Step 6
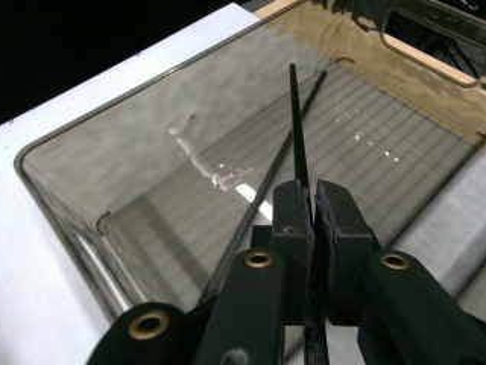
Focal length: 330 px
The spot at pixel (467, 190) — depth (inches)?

8.3 inches

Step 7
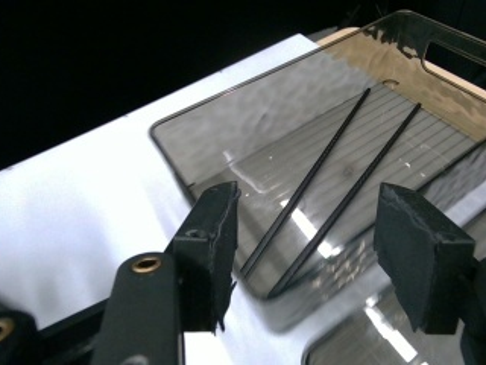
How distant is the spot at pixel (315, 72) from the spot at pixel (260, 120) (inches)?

2.6 inches

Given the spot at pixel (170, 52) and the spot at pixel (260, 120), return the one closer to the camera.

the spot at pixel (260, 120)

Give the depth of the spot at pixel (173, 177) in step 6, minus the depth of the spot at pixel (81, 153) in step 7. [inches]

-4.5 inches

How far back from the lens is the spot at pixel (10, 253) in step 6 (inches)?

9.2 inches

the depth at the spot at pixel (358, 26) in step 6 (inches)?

10.5 inches

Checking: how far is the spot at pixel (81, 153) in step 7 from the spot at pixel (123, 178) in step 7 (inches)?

2.8 inches

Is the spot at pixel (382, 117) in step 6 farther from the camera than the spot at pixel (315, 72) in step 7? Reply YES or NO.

NO

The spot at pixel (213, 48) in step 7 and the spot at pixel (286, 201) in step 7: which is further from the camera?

the spot at pixel (213, 48) in step 7

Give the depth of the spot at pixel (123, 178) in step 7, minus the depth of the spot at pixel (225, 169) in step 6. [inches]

3.3 inches

